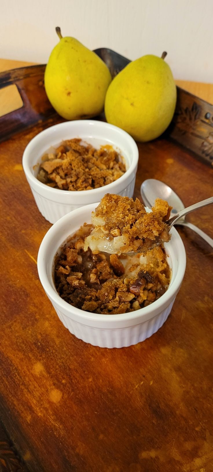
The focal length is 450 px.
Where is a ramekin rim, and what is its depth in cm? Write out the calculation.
Location: (105, 316)
Opposite edges: (38, 272), (176, 291)
Size in the image = sqrt((176 - 38)**2 + (291 - 272)**2) = 139 px
Real size ~ 8.3 cm
Depth = focal length * real size / size in the image = 450 * 8.3 / 139 = 26.9 cm
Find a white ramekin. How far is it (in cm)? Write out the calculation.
Location: (106, 323)
Opposite edges: (38, 251), (162, 323)
Size in the image = sqrt((162 - 38)**2 + (323 - 251)**2) = 143 px
Real size ~ 8.9 cm
Depth = focal length * real size / size in the image = 450 * 8.9 / 143 = 28.0 cm
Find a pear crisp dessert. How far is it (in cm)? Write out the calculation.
Location: (110, 272)
Opposite edges: (55, 279), (167, 263)
Size in the image = sqrt((167 - 55)**2 + (279 - 263)**2) = 113 px
Real size ~ 7.4 cm
Depth = focal length * real size / size in the image = 450 * 7.4 / 113 = 29.5 cm
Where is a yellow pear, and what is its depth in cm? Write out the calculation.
Location: (75, 79)
Opposite edges: (57, 27), (85, 117)
Size in the image = sqrt((85 - 57)**2 + (117 - 27)**2) = 94 px
Real size ~ 8.7 cm
Depth = focal length * real size / size in the image = 450 * 8.7 / 94 = 41.6 cm
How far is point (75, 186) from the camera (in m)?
0.366
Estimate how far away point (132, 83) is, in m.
0.396
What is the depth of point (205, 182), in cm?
40.3
